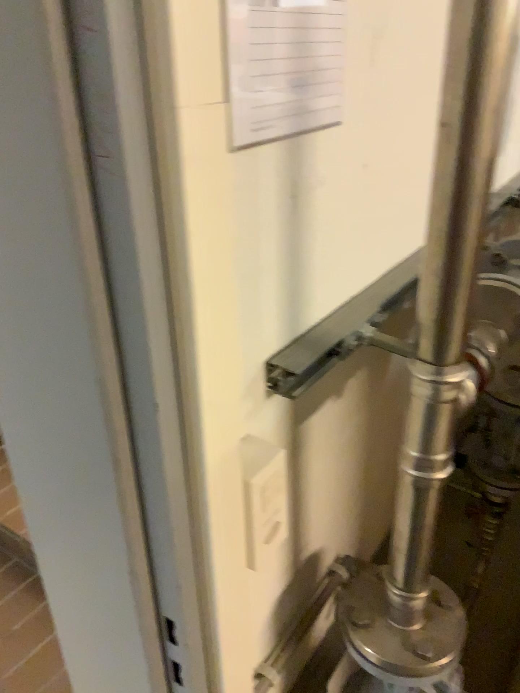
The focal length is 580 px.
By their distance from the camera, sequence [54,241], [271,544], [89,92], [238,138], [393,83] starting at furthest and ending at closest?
[393,83] → [271,544] → [238,138] → [54,241] → [89,92]

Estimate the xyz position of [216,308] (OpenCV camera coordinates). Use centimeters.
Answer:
(-4, -3, 51)

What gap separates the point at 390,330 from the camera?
2.98 ft

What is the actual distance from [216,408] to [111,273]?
0.17 meters

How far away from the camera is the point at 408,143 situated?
883 mm

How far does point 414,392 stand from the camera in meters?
0.62

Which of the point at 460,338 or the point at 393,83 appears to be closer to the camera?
the point at 460,338

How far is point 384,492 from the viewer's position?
1.29 m

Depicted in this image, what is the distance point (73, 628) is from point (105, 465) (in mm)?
358

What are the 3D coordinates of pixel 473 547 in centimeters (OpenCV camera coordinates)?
(59, 57, 159)

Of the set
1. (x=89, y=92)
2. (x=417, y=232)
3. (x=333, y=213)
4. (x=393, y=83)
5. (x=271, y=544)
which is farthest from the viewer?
(x=417, y=232)

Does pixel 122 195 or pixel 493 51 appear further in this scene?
pixel 493 51

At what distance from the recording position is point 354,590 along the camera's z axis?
82 centimetres

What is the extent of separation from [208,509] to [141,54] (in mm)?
417

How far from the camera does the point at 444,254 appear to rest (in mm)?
759

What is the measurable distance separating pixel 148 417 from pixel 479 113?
1.31ft

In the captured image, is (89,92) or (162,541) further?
(162,541)

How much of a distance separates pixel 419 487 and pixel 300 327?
0.24 m

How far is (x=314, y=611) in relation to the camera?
1022 millimetres

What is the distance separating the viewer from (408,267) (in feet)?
3.00

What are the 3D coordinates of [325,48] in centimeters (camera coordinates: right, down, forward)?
(7, -32, 63)

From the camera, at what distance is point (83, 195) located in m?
0.46

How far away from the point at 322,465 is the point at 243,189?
1.73ft
